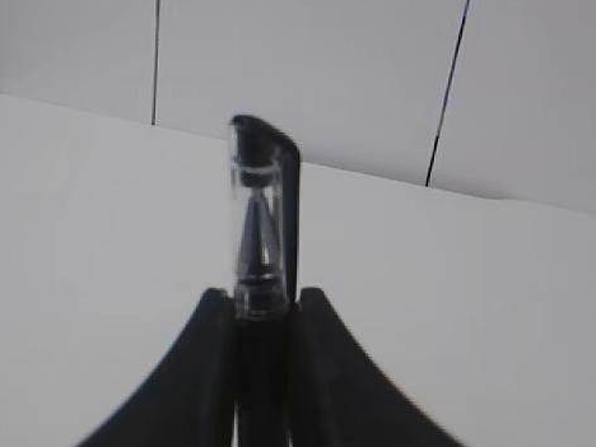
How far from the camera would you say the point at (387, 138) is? Approximately 81.1 centimeters
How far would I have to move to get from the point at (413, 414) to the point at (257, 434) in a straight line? Approximately 5.1 centimeters
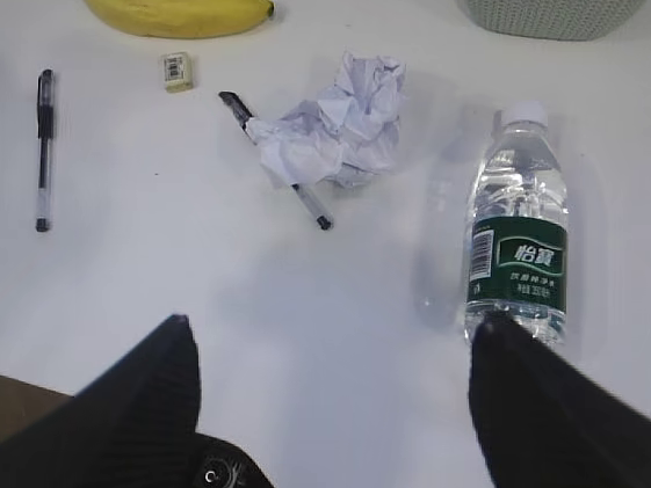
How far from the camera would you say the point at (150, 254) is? Approximately 44.1 centimeters
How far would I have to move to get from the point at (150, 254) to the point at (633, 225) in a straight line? Approximately 35.4 centimeters
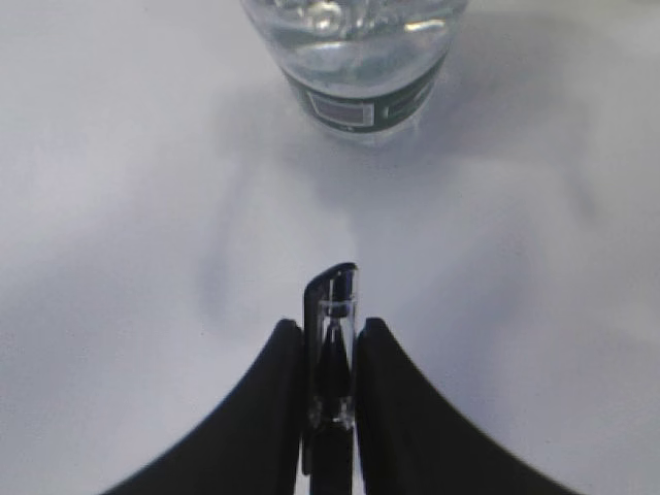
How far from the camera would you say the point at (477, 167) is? Approximately 21.2 centimeters
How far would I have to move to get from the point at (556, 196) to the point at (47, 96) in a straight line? Approximately 22.7 centimeters
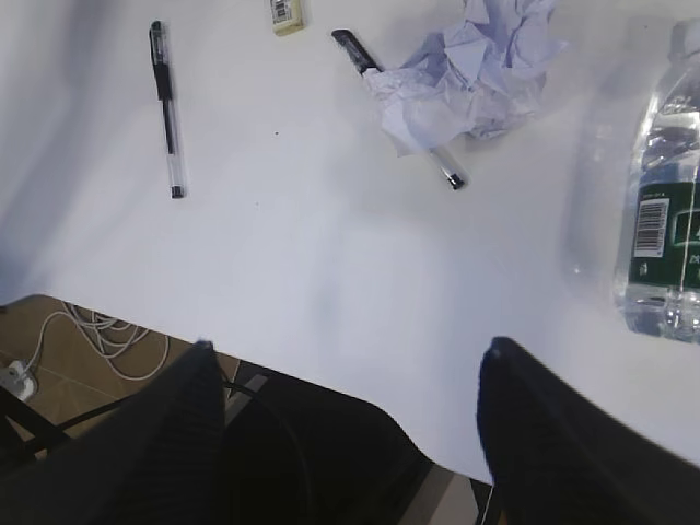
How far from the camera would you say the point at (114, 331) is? Approximately 138.3 centimeters
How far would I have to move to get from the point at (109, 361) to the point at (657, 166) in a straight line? Approximately 138.2 centimeters
